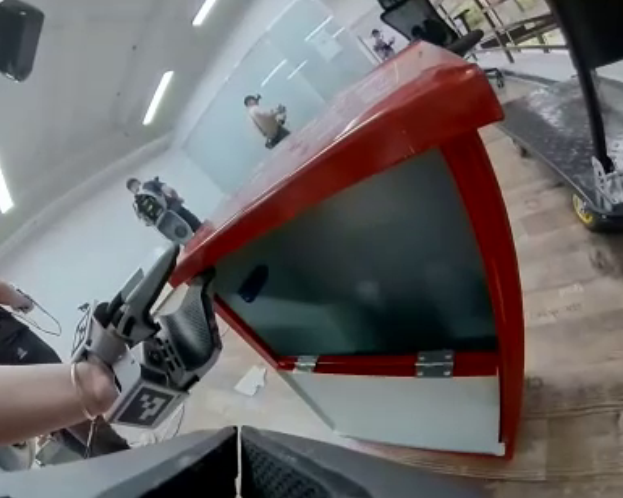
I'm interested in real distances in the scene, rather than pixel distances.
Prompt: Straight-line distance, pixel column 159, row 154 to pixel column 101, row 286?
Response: 3.36 meters

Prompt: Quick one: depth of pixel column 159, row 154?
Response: 4.93 meters

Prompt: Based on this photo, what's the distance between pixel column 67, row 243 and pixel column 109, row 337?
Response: 4.84 meters

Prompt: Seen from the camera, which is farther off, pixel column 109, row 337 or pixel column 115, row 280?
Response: pixel column 115, row 280

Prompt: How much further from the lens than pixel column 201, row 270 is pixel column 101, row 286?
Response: 2.94 meters

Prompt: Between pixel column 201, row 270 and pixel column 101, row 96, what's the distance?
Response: 5.37 meters

